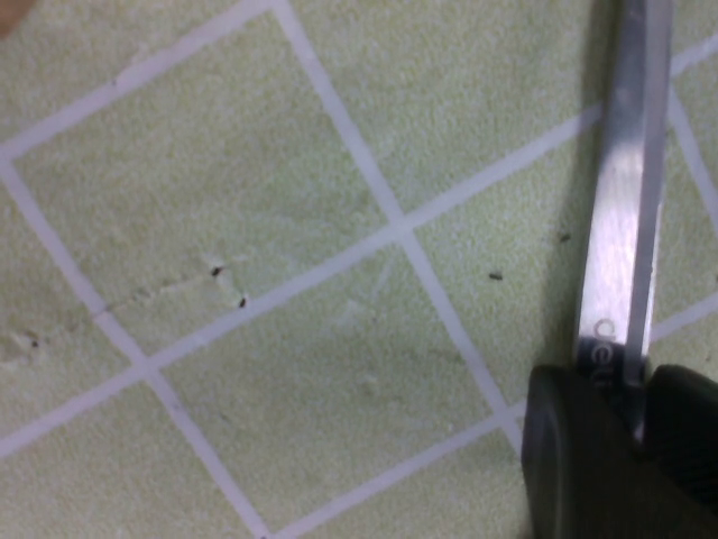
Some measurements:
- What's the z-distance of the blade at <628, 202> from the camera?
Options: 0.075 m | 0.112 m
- 0.112 m
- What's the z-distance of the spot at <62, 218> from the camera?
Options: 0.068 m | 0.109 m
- 0.109 m
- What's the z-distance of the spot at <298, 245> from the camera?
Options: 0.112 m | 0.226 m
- 0.112 m
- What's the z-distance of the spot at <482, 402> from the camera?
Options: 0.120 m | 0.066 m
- 0.120 m
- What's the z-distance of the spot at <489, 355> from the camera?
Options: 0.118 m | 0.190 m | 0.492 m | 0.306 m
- 0.118 m
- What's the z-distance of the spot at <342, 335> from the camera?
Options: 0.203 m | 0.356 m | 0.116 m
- 0.116 m
